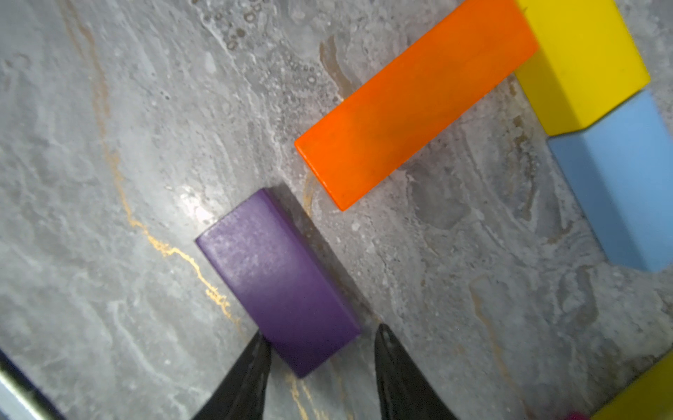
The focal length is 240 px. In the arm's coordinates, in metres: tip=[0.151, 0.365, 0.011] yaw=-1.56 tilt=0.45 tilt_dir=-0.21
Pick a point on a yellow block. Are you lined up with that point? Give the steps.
Yellow block: at (583, 65)
Where the gripper would land: (327, 339)
Offset right in the image: about 0.091 m
Offset up in the image: about 0.098 m
Image right, in the arm's axes = (cos(yaw), sin(yaw)) = (cos(-1.56), sin(-1.56)) = (0.011, -1.000)
Image up, in the arm's axes = (-sin(yaw), cos(yaw)) = (1.000, 0.011)
Move = offset right * image right + offset up * image up = 0.091 * (0.011, -1.000) + 0.098 * (1.000, 0.011) = (0.099, -0.090) m
Target = tip + move = (0.151, 0.365) + (0.099, -0.090) = (0.250, 0.275) m
Length of the move = sqrt(0.099^2 + (-0.090)^2) = 0.134 m
Lined up (within 0.02 m)? 0.134 >= 0.02, so no
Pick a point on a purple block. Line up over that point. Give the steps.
Purple block: at (276, 276)
Where the gripper would land: (327, 339)
Offset right in the image: about -0.019 m
Offset up in the image: about 0.028 m
Image right, in the arm's axes = (cos(yaw), sin(yaw)) = (cos(-1.56), sin(-1.56)) = (0.011, -1.000)
Image up, in the arm's axes = (-sin(yaw), cos(yaw)) = (1.000, 0.011)
Move = offset right * image right + offset up * image up = -0.019 * (0.011, -1.000) + 0.028 * (1.000, 0.011) = (0.028, 0.019) m
Target = tip + move = (0.151, 0.365) + (0.028, 0.019) = (0.179, 0.384) m
Length of the move = sqrt(0.028^2 + 0.019^2) = 0.034 m
Lined up already (within 0.02 m)? 0.034 >= 0.02, so no
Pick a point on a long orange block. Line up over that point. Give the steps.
Long orange block: at (411, 97)
Where the gripper would land: (327, 339)
Offset right in the image: about 0.028 m
Offset up in the image: about 0.086 m
Image right, in the arm's axes = (cos(yaw), sin(yaw)) = (cos(-1.56), sin(-1.56)) = (0.011, -1.000)
Image up, in the arm's axes = (-sin(yaw), cos(yaw)) = (1.000, 0.011)
Move = offset right * image right + offset up * image up = 0.028 * (0.011, -1.000) + 0.086 * (1.000, 0.011) = (0.086, -0.027) m
Target = tip + move = (0.151, 0.365) + (0.086, -0.027) = (0.237, 0.338) m
Length of the move = sqrt(0.086^2 + (-0.027)^2) = 0.090 m
Lined up already (within 0.02 m)? 0.090 >= 0.02, so no
